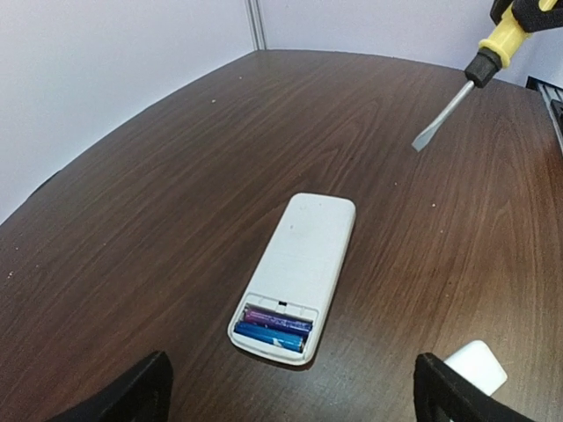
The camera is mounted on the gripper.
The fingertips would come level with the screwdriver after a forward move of 67 mm.
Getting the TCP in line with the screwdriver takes 99 mm right and 118 mm up.
